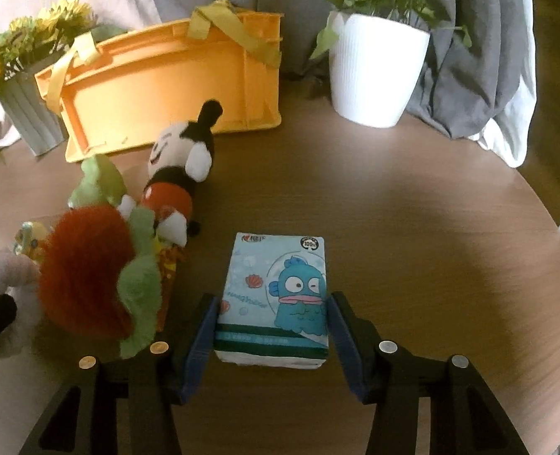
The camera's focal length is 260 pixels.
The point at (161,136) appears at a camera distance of 19 cm.
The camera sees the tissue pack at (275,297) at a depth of 11 cm.
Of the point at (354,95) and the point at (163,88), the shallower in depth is the point at (163,88).
